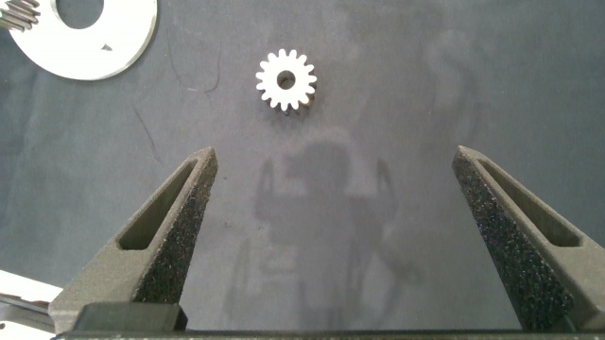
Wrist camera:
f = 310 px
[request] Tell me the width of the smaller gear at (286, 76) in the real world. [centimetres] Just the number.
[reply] 4.5
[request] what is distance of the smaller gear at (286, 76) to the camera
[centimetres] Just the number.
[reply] 26.4
